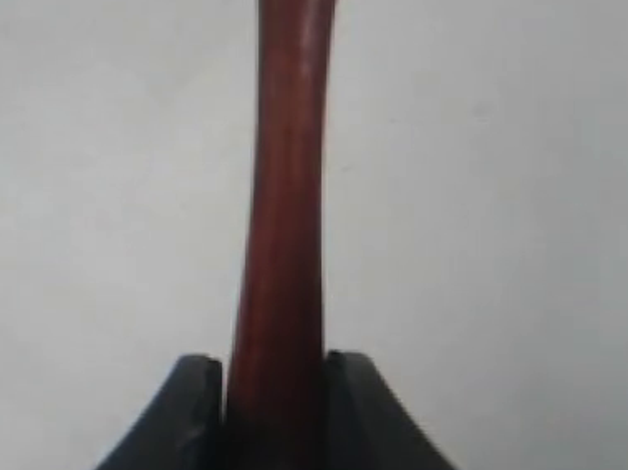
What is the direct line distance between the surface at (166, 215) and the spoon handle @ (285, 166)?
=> 0.152 metres
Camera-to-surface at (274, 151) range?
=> 0.099 metres
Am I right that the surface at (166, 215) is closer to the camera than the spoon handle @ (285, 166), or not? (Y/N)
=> N
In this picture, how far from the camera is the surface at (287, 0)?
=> 0.094 metres
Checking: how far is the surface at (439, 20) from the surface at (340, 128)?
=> 0.043 metres
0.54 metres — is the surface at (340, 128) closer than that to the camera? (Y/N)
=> Y
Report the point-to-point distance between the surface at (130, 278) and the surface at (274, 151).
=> 0.161 metres
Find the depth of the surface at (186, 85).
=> 0.231 metres
